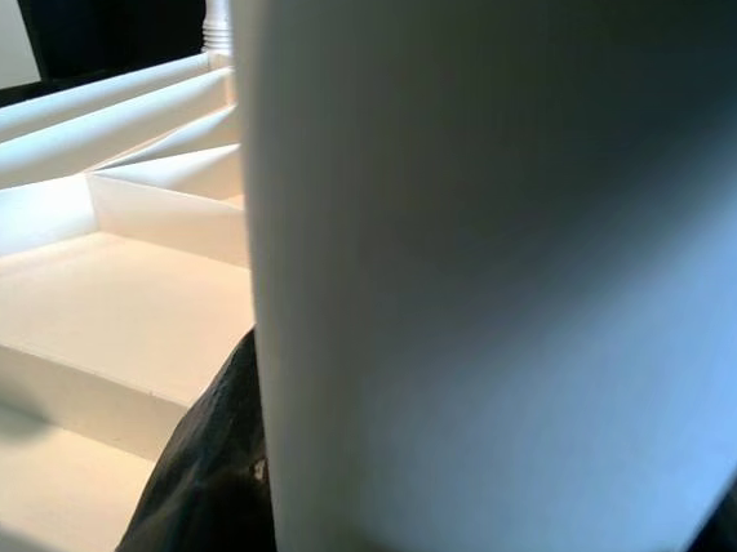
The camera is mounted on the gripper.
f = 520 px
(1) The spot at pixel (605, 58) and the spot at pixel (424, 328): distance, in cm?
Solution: 2.8 centimetres
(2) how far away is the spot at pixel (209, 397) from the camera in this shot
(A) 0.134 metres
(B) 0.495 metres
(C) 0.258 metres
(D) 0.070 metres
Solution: D
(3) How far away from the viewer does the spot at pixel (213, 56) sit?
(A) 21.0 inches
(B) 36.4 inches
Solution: A
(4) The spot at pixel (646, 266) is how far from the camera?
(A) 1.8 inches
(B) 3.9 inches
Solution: A
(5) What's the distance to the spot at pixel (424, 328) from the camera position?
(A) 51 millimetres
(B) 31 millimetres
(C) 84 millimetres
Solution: A
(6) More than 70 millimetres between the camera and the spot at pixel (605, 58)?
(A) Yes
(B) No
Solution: B
